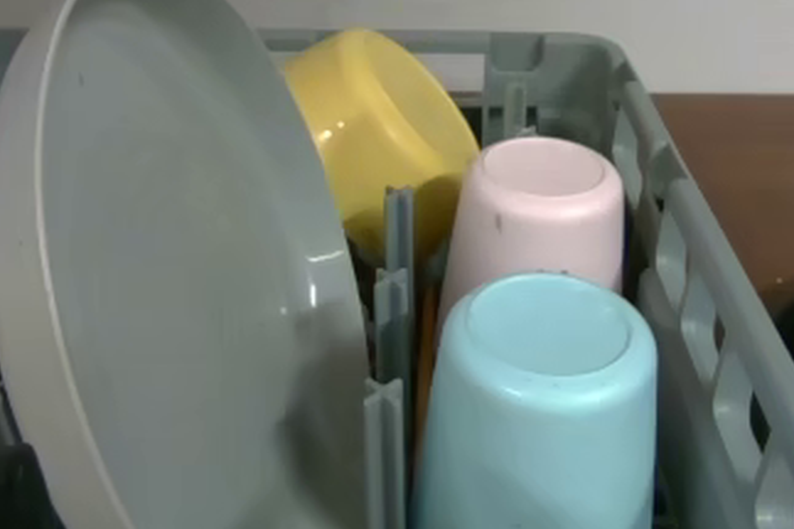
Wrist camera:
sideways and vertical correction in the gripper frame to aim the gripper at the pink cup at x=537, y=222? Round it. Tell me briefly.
Go 0.03 m right and 0.05 m down.
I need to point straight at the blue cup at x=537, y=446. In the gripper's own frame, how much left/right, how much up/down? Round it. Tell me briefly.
The gripper should go 0.02 m right and 0.07 m down.
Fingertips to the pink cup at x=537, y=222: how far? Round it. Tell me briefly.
Close to 0.18 m.
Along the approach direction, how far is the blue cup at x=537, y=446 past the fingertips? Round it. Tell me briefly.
I'd say 0.08 m.
